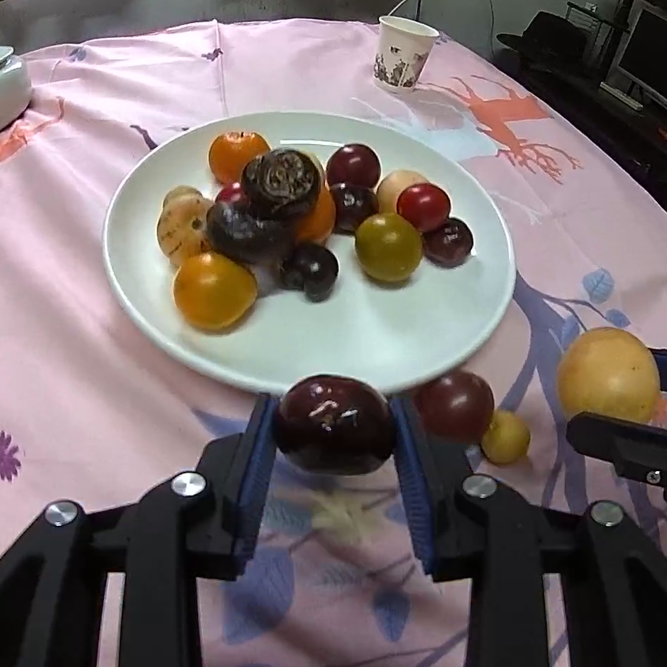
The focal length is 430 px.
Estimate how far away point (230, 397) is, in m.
0.203
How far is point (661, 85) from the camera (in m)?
1.005
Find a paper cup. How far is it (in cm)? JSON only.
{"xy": [404, 40], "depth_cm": 41.5}
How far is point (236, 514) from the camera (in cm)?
7.4
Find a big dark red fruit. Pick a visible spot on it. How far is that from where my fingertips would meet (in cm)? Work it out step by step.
Where the fingertips would meet: pixel (331, 406), depth ≈ 13.1 cm
Big dark red fruit: pixel (333, 423), depth ≈ 10.1 cm
Ahead = object depth - fingertip depth = 10.1 - 13.1 = -3.0 cm
Right of the fingertips ≈ 0.1 cm
Down from the fingertips ≈ -0.4 cm
Straight-line distance = √(ahead² + right² + down²) = √((-3.0)² + 0.1² + (-0.4)²) = 3.0 cm
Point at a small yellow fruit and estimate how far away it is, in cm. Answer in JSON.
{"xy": [505, 442], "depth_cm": 18.5}
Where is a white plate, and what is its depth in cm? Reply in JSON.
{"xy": [385, 338], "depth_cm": 23.4}
